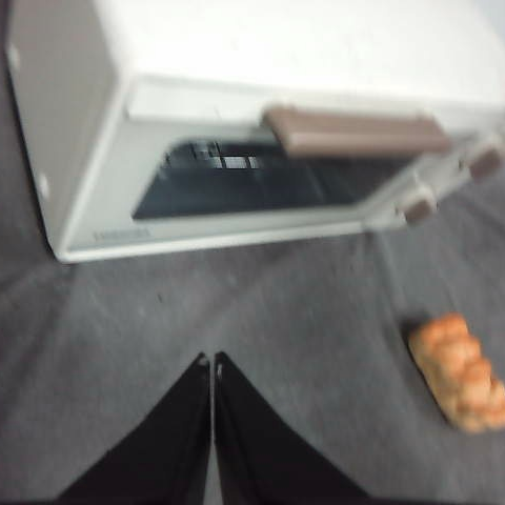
I'm about to grab the bread @ (468, 391). How wide is it?
[A] 1.8 centimetres
[B] 5.7 centimetres
[C] 3.2 centimetres
[D] 1.0 centimetres
[B] 5.7 centimetres
Tell me the distance from the viewpoint to the handle @ (306, 134).
[A] 13.0 centimetres
[B] 6.8 centimetres
[C] 24.8 centimetres
[C] 24.8 centimetres
If you stretched a string from the bread @ (468, 391) straight to the handle @ (306, 134), how long would it be?
[A] 18.0 centimetres
[B] 30.0 centimetres
[B] 30.0 centimetres
